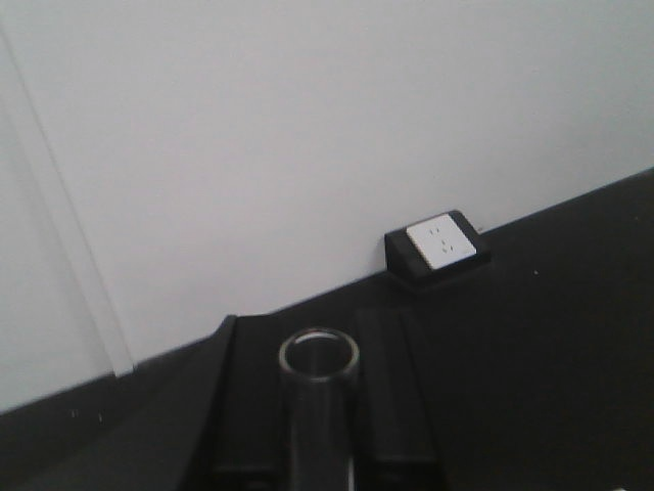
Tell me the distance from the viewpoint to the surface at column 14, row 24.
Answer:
528 mm
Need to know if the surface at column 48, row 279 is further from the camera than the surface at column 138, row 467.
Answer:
Yes
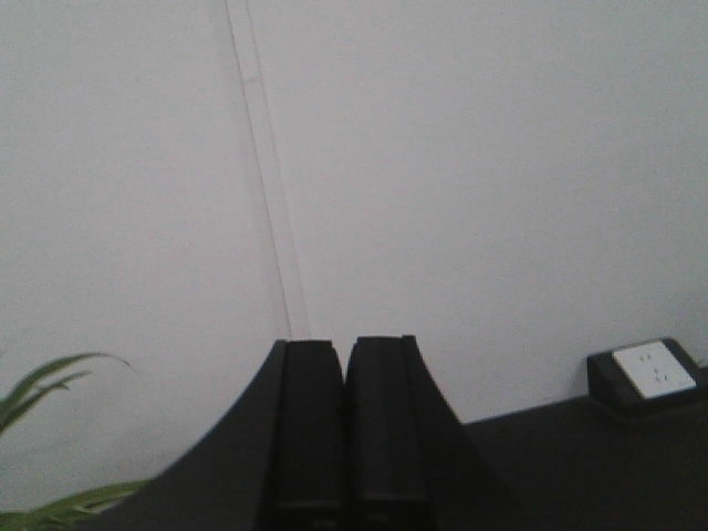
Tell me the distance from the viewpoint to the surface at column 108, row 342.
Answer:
732 mm
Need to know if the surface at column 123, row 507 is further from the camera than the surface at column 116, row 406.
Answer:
No
